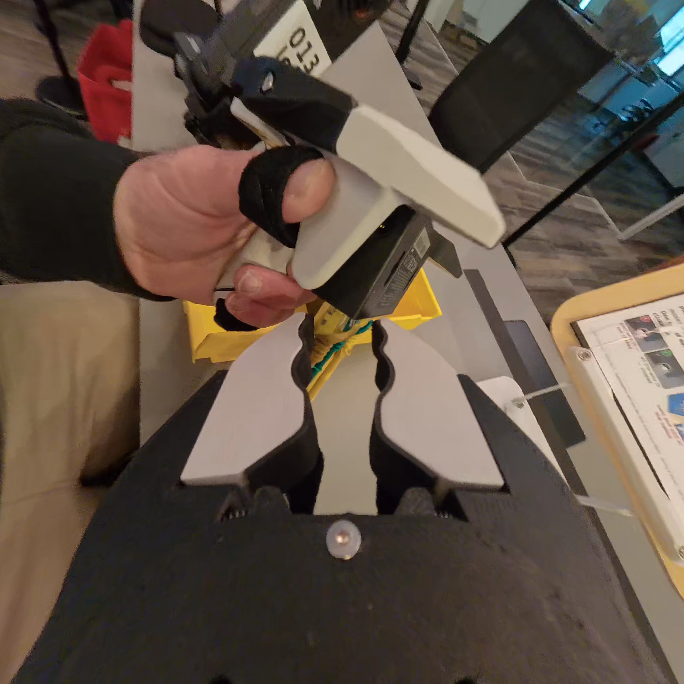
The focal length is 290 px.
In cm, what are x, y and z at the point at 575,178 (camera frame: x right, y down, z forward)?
(275.7, -193.5, 339.3)

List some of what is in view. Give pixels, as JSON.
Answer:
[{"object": "yellow bin", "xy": [222, 333]}]

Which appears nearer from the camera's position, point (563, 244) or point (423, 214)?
point (423, 214)

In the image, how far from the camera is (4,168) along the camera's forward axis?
120 millimetres

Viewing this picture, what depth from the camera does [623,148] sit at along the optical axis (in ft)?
4.214

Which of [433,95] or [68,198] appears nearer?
[68,198]

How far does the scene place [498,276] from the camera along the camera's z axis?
658mm

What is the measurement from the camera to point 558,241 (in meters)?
2.529

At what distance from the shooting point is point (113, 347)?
1.039 ft

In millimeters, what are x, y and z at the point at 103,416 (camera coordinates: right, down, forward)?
(-253, 79, 304)

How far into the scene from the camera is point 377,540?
0.049 meters

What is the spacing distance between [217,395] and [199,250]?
9.3 centimetres

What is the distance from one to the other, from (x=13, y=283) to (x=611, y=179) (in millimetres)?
5966

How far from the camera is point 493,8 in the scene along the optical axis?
3.767m

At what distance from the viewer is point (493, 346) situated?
0.549 meters

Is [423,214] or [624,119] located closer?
[423,214]

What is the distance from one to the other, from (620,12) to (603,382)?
6529mm

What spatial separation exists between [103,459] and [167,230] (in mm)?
326
